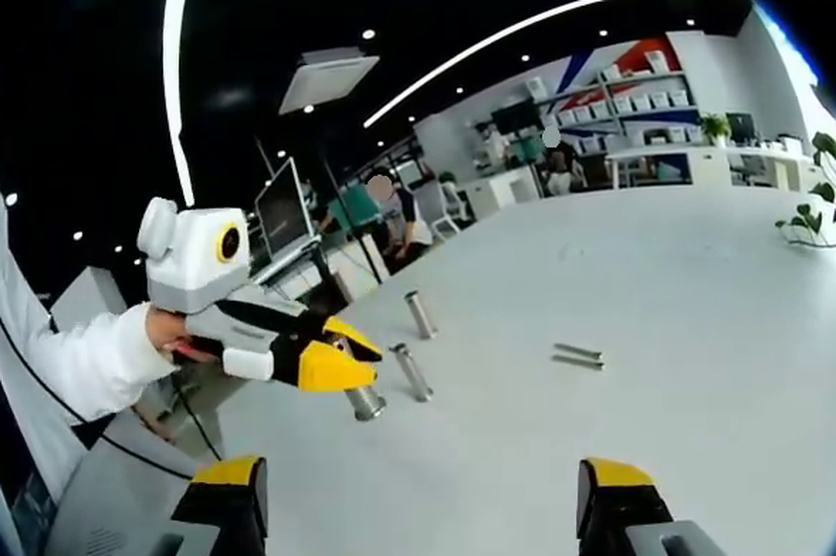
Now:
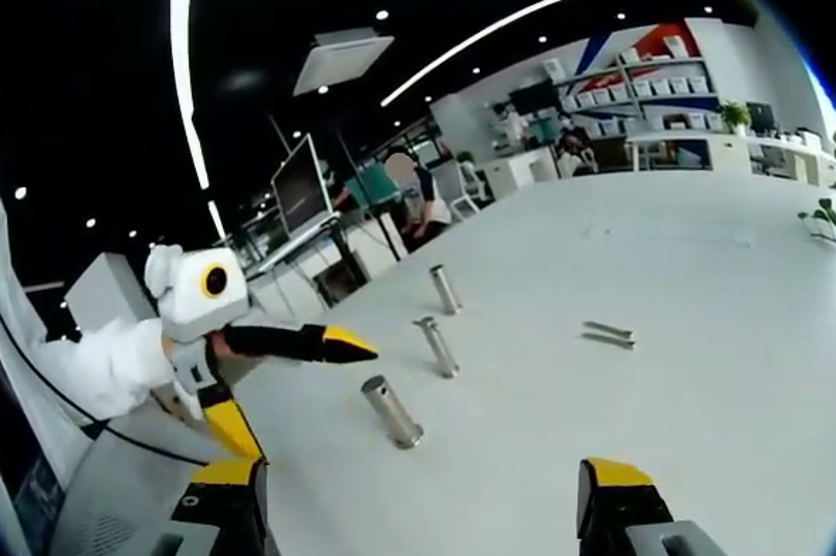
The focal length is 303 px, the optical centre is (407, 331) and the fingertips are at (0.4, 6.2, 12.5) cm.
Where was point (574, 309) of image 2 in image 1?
[547, 331]
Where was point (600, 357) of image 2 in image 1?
[572, 379]
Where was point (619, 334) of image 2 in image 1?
[589, 355]
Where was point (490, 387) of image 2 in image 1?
[463, 411]
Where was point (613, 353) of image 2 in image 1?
[584, 375]
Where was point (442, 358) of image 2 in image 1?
[415, 383]
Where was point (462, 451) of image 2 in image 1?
[436, 473]
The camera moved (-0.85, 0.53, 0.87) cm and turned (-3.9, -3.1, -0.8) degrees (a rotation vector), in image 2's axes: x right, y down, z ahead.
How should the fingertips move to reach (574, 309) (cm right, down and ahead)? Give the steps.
Same point in image 1: (547, 331)
Lens distortion: too large to triangulate
Depth by eye: about 28.3 cm
Right of the camera: about 17.5 cm
Down from the camera: about -2.3 cm
Offset = (right, down, depth) - fingertips = (17.5, -2.3, 28.3) - (0.4, 6.2, 12.5) = (17.1, -8.5, 15.8) cm
Between the fingers? no
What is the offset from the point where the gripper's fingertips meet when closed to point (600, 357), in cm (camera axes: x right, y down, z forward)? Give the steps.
Same point in image 1: (572, 379)
Lens distortion: too large to triangulate
Depth by eye: about 21.5 cm
Right of the camera: about 16.1 cm
Down from the camera: about 2.2 cm
Offset = (right, down, depth) - fingertips = (16.1, 2.2, 21.5) - (0.4, 6.2, 12.5) = (15.7, -4.0, 9.0) cm
Between the fingers? no
